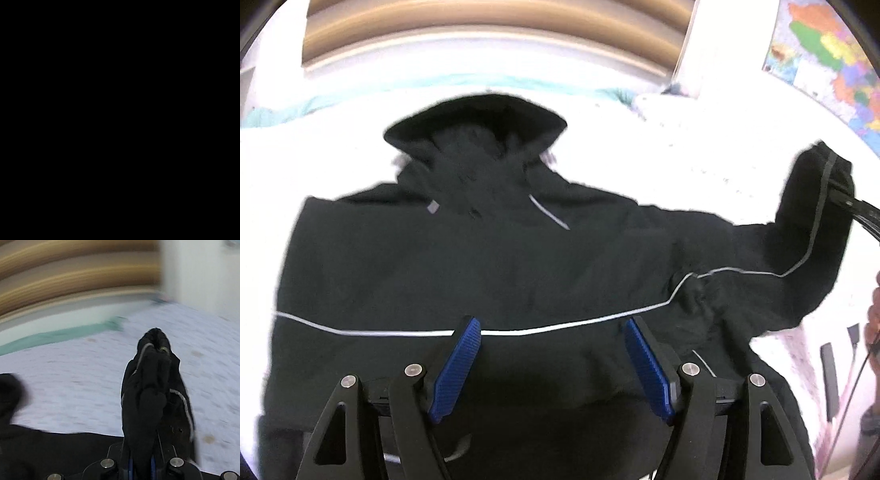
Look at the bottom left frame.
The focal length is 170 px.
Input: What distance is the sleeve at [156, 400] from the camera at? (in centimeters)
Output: ~8.5 cm.
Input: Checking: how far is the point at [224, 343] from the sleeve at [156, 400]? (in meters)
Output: ~0.361 m.
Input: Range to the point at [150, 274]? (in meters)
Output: ~0.758 m.
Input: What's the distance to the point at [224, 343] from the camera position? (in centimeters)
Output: ~35.8 cm.
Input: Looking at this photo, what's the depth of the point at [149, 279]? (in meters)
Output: ~0.771 m.
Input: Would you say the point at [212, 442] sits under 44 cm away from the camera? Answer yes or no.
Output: Yes.
